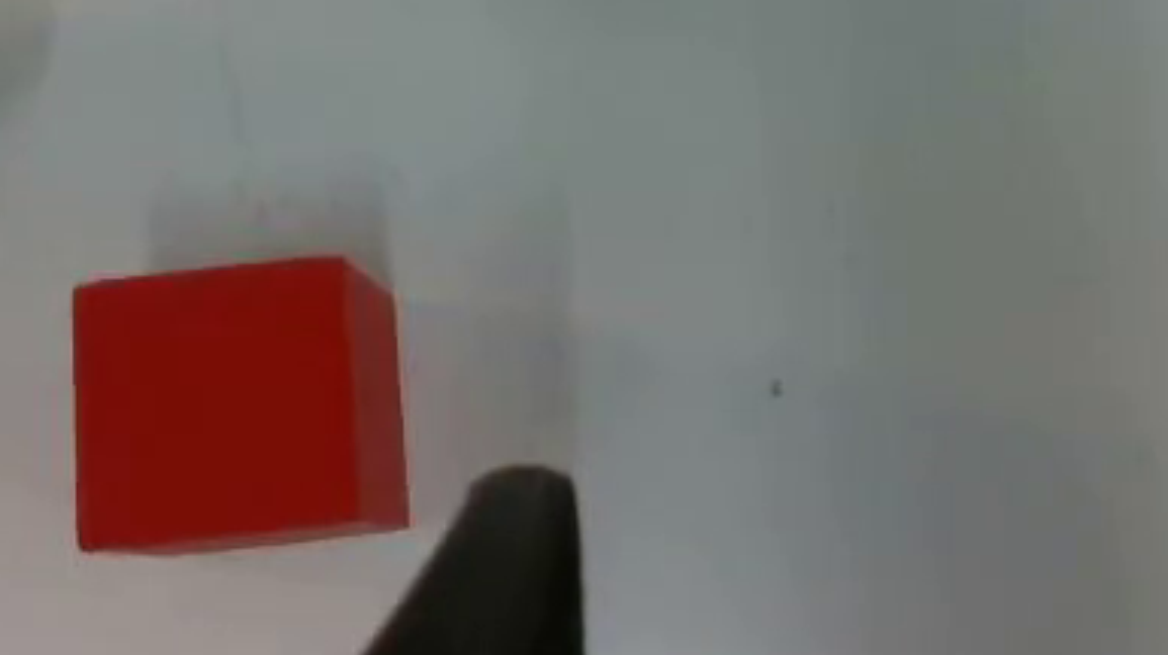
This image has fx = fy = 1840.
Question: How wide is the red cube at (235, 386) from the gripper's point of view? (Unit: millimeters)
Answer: Something like 63 millimeters.

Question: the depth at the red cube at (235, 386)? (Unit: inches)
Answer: Depth: 13.0 inches.

